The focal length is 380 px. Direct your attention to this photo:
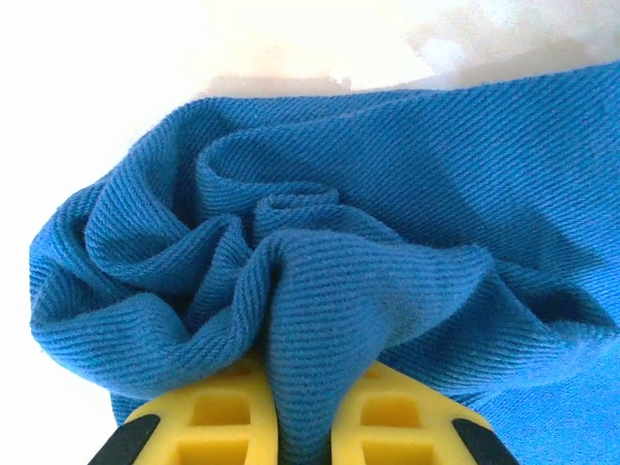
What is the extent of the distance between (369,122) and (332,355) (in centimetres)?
5.6

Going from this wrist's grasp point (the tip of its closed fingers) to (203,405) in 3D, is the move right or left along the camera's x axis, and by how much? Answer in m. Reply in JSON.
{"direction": "left", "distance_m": 0.018}

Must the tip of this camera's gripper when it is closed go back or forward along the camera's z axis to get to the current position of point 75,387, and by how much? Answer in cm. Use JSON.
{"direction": "forward", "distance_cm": 3.3}

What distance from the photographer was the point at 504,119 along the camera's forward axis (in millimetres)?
89

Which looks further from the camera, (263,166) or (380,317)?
(263,166)

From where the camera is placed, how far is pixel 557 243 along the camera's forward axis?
9.5cm

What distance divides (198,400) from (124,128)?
0.231 feet

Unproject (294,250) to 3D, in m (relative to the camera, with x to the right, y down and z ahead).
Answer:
(-0.002, 0.003, 0.066)

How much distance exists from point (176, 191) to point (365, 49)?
0.059 m

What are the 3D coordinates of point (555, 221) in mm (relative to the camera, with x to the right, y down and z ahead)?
(62, -4, 94)

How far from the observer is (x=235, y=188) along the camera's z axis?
0.090 m

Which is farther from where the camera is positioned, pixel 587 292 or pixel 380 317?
pixel 587 292

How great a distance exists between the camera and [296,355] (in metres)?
0.063

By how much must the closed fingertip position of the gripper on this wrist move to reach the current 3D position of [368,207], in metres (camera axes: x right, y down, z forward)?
(0.016, -0.041, 0.003)

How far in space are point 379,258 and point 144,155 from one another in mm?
57

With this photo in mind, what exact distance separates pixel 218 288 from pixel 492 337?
0.063 metres

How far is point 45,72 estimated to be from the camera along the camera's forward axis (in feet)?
0.301

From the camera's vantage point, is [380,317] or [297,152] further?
[297,152]

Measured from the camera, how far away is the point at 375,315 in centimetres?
6.9

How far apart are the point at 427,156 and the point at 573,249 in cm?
4.4

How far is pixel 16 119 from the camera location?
0.095m

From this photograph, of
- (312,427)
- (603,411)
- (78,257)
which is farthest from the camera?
(603,411)

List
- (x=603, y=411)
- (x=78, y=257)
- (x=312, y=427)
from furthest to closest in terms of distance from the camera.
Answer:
(x=603, y=411) > (x=78, y=257) > (x=312, y=427)

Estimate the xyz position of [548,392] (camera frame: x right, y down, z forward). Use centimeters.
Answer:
(7.1, 4.5, 10.9)

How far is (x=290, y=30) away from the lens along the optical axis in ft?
0.303

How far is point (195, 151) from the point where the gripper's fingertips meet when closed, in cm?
6.2

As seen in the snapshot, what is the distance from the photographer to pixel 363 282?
67mm
